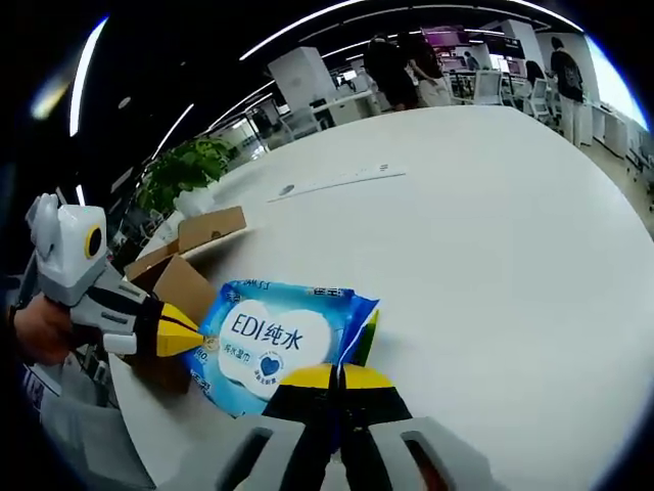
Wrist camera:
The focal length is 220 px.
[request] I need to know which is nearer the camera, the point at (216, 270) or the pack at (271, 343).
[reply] The pack at (271, 343)
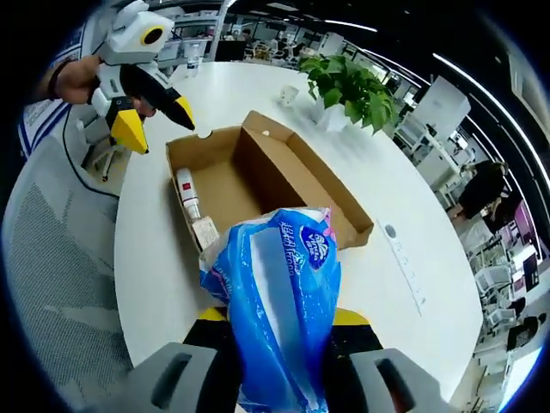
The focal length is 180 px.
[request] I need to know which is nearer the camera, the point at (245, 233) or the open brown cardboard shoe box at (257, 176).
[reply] The point at (245, 233)
